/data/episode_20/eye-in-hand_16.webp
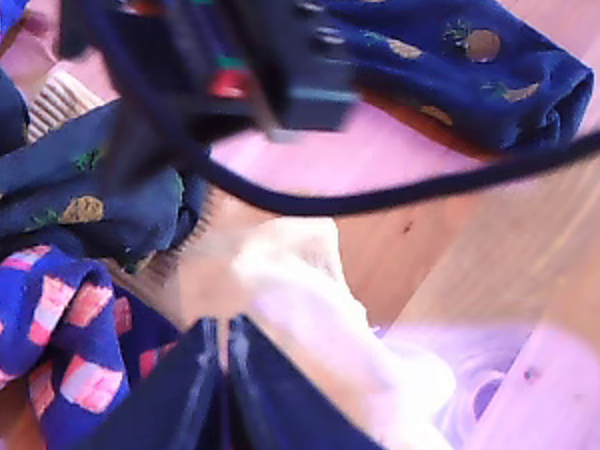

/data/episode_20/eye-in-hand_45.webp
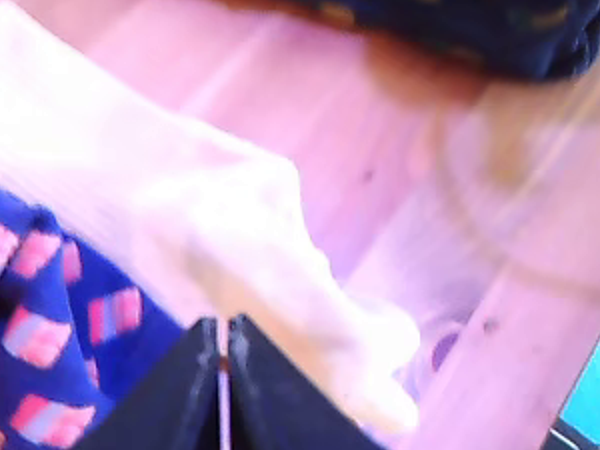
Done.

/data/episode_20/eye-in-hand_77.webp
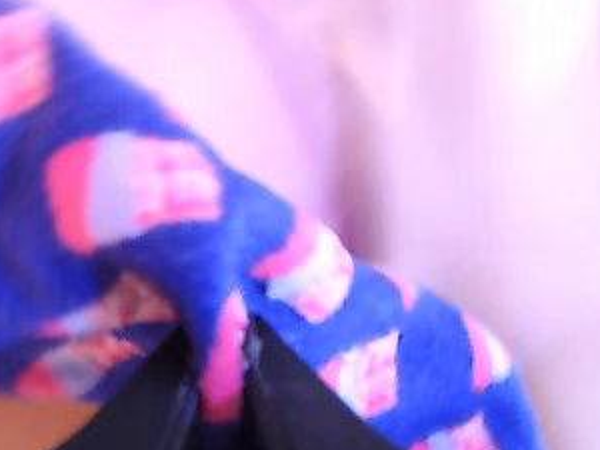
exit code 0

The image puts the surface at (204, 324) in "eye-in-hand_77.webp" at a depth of 10.8 centimetres.
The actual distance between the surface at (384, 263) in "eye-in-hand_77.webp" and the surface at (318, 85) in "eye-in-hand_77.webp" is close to 4.9 centimetres.
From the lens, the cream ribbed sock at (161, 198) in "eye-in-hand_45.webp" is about 33.9 centimetres away.
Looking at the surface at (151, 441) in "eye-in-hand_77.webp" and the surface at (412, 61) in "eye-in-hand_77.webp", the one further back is the surface at (412, 61) in "eye-in-hand_77.webp".
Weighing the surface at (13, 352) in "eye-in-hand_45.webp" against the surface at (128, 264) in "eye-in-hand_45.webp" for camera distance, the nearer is the surface at (13, 352) in "eye-in-hand_45.webp".
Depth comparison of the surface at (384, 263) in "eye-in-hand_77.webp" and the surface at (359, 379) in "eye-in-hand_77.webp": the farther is the surface at (384, 263) in "eye-in-hand_77.webp".
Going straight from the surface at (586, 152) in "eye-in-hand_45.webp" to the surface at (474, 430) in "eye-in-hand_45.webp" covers 13.1 centimetres.
